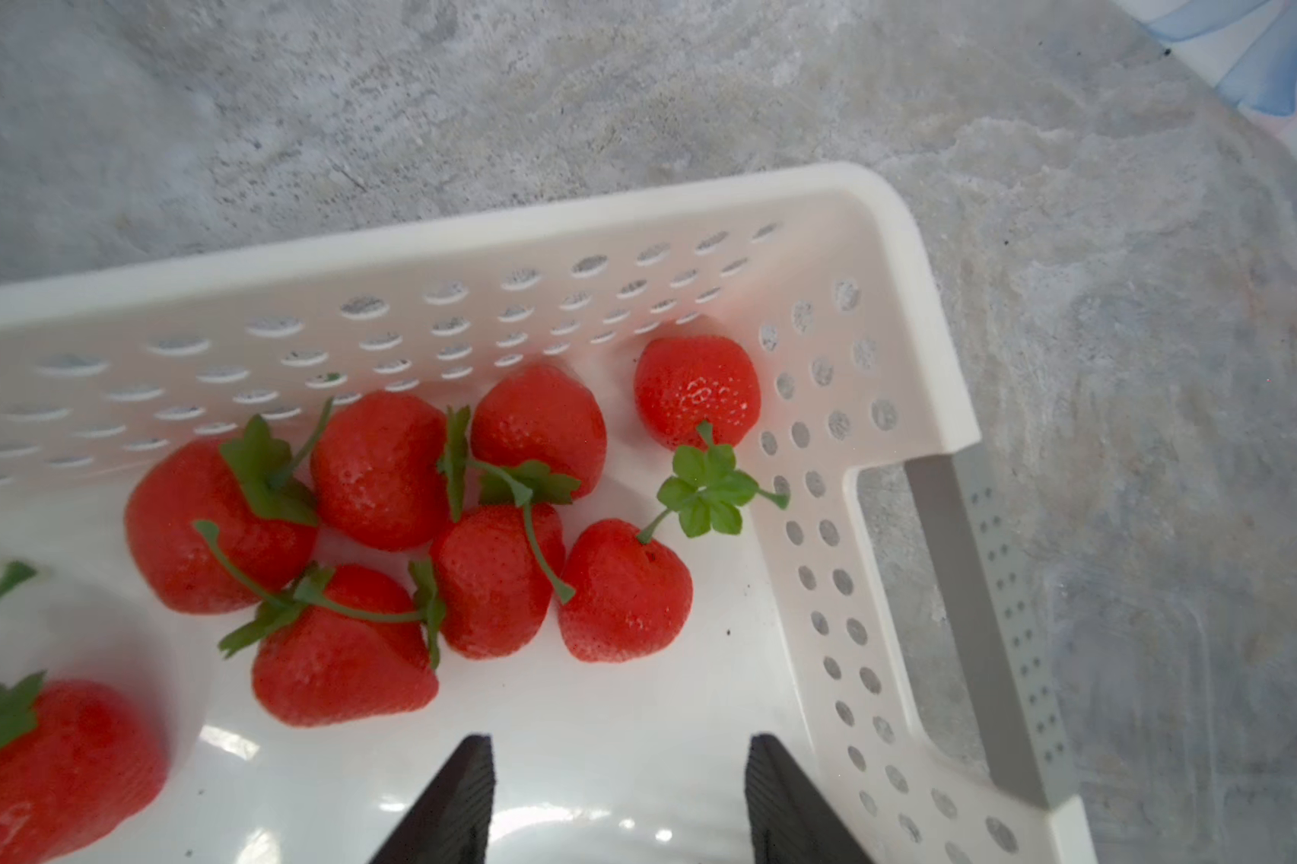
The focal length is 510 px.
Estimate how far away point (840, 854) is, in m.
0.065
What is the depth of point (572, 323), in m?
0.141
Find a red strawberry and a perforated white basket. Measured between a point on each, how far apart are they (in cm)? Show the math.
Red strawberry: pixel (626, 613), depth ≈ 13.7 cm
Perforated white basket: pixel (73, 375), depth ≈ 8.7 cm
Offset in the image plane ≈ 10.9 cm
Depth offset = 13.7 - 8.7 = 5.0 cm
Total distance = √(offset in the image plane² + depth offset²) = √(10.9² + 5.0²) = 12.0 cm
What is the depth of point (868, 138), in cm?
22.6
